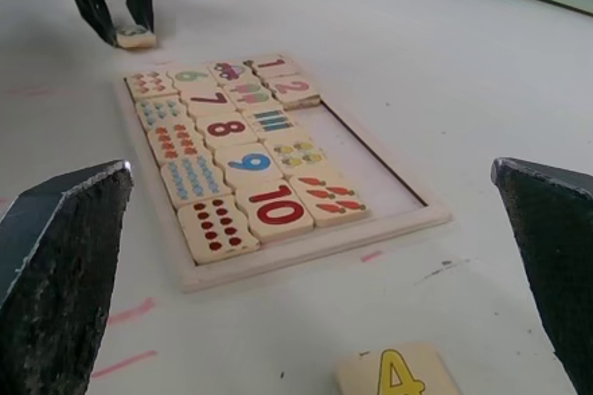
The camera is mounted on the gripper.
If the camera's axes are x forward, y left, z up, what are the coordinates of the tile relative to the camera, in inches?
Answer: (8.9, 0.8, -1.4)
